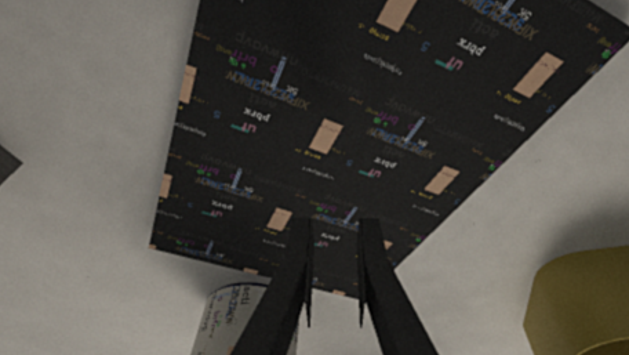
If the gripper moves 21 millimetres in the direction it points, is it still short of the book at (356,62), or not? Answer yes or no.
Yes
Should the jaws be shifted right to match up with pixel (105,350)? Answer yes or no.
No
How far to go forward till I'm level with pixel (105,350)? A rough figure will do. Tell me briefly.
Close to 43 millimetres.
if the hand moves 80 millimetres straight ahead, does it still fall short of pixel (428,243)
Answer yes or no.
No
